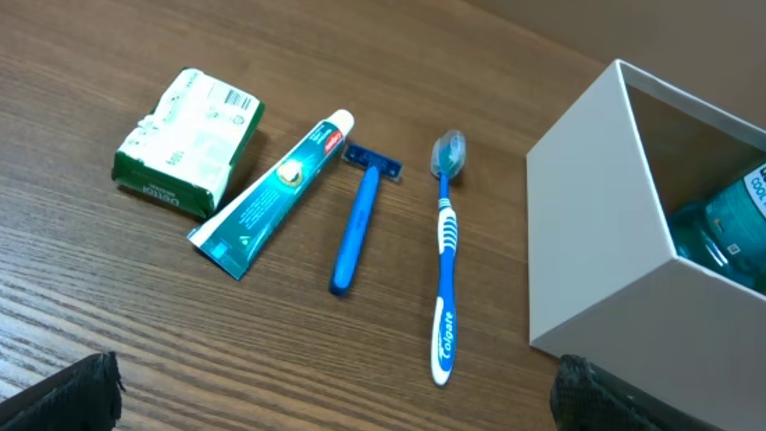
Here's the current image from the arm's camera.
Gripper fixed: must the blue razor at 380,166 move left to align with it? Yes.
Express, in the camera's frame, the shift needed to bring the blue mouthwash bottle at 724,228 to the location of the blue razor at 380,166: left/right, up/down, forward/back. Left 251 millimeters, up 43 millimeters, back 12 millimeters.
